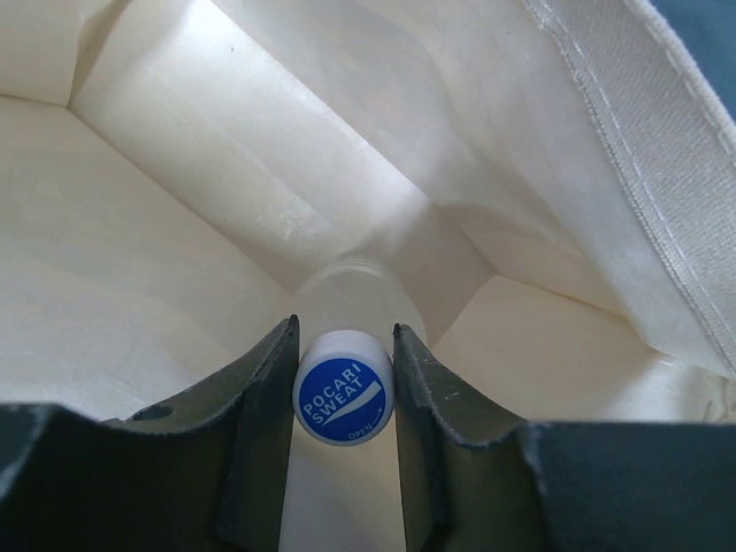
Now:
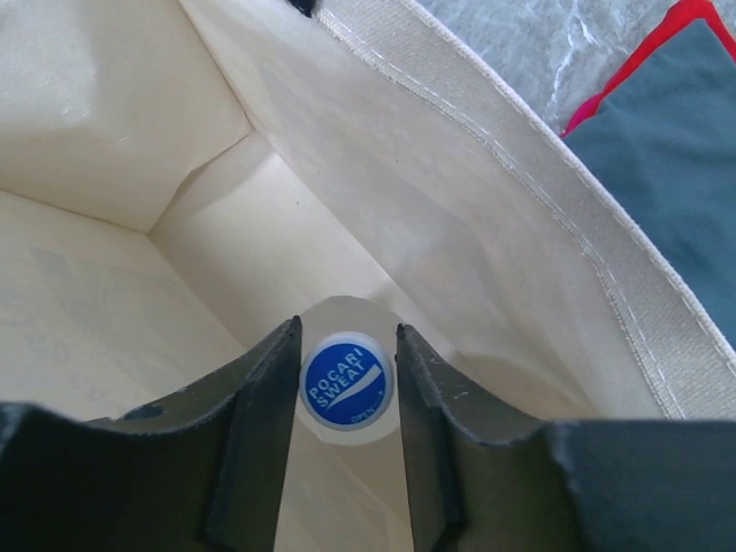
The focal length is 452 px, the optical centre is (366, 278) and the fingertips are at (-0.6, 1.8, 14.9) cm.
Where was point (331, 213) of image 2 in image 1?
[272, 56]
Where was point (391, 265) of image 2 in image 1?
[346, 109]
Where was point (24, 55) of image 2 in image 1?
out of view
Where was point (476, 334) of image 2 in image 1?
[447, 177]
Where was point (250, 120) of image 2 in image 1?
out of view
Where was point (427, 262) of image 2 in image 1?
[382, 99]
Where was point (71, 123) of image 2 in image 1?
out of view
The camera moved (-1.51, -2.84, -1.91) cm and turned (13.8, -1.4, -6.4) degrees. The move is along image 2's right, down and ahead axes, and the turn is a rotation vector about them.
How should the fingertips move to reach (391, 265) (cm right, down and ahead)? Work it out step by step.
Match in image 1: (346, 109)
Lens distortion: small
Corrected for the turn = (346, 109) rotated by (-13.8, 1.4, 6.4) degrees = (370, 224)
Disparity in y = 224 - 265 = -41 px
Pixels from centre = 224 - 278 = -54 px
Depth = (focal length · move down - pixels from centre · move ahead) / disparity = (452 · (-2.84) - (-54) · (-1.91)) / (-41) = (-1283.68 - 103.14) / (-41) = -1386.82 / (-41) = 33.8 cm
Right of the camera = (x - centre x) · depth / focal length = (391 - 366) · 33.8 / 452 = 1.9 cm
Down from the camera = (y - centre y) · depth / focal length = (265 - 278) · 33.8 / 452 = -1.0 cm
Offset = (right, down, depth) - fingertips = (1.9, -1.0, 33.8) - (-0.6, 1.8, 14.9) = (2.5, -2.8, 18.9) cm
Is that point where the fingertips would close? no
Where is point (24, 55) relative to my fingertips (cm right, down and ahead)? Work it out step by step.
Match in image 1: out of view, so can't triangulate
Depth by eye ≈ 17.0 cm
Right of the camera ≈ -13.0 cm
Down from the camera ≈ -8.5 cm
Offset = (right, down, depth) - fingertips = (-13.0, -8.5, 17.0) - (-0.6, 1.8, 14.9) = (-12.4, -10.3, 2.1) cm
Is that point where the fingertips would close? no
